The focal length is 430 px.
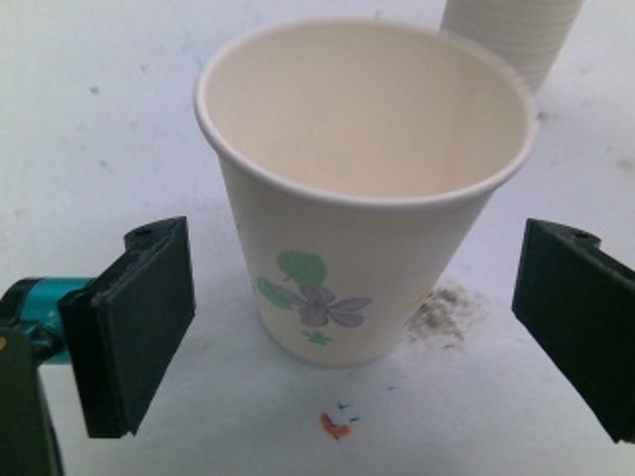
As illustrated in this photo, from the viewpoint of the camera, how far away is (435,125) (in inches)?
4.86

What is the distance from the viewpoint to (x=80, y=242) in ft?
0.539

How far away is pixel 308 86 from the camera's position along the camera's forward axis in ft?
0.409

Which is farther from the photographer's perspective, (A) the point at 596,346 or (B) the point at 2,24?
(B) the point at 2,24

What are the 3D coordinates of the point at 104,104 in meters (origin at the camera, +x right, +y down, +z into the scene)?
(-0.114, -0.072, 0.229)

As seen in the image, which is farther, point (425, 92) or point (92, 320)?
point (425, 92)

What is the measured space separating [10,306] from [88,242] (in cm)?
9.8

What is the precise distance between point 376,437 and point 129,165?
0.509ft

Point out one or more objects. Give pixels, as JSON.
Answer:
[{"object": "cup", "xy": [362, 199]}]

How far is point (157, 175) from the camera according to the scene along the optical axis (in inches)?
7.62

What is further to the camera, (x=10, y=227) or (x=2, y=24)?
(x=2, y=24)

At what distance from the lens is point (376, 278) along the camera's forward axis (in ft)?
0.325

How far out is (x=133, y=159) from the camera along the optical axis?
0.200 m

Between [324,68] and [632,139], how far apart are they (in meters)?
0.207

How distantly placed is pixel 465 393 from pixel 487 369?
0.040 ft

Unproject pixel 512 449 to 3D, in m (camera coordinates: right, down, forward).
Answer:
(0.056, 0.061, 0.124)

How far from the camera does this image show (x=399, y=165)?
0.440ft

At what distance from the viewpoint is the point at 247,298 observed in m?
0.152
